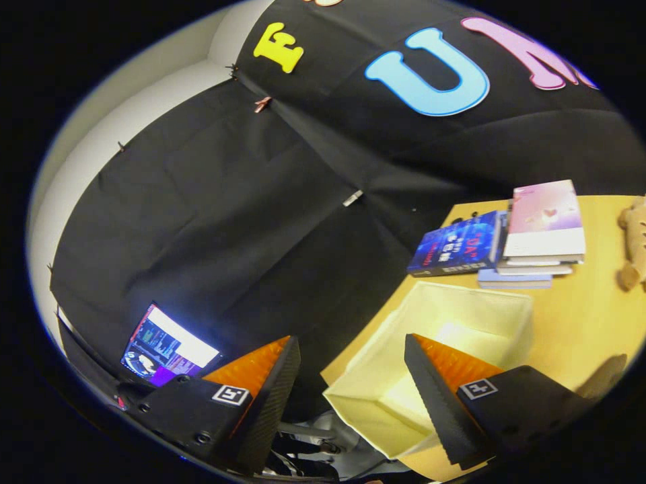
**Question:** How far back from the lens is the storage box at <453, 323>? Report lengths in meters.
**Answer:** ~0.339 m

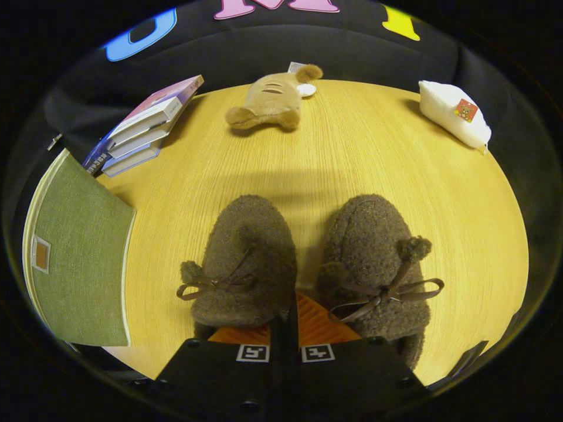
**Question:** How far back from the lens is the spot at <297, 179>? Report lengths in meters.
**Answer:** ~0.240 m

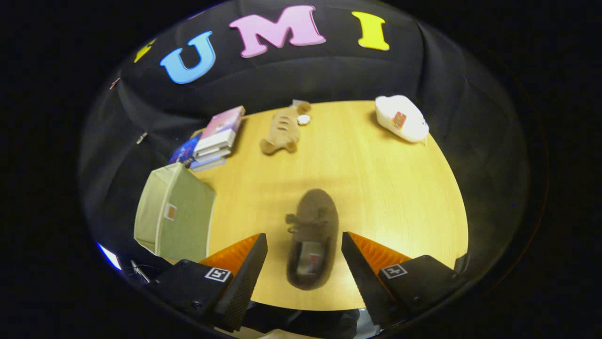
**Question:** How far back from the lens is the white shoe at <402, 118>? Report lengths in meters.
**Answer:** ~0.301 m

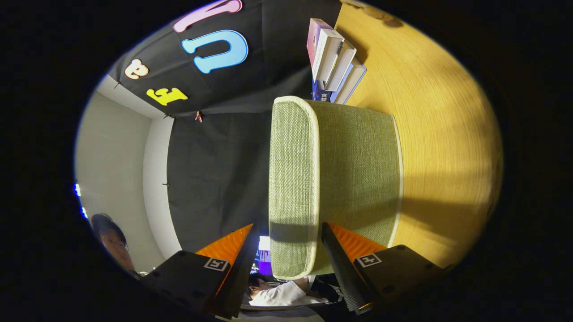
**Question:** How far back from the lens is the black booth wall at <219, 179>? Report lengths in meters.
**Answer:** ~1.104 m

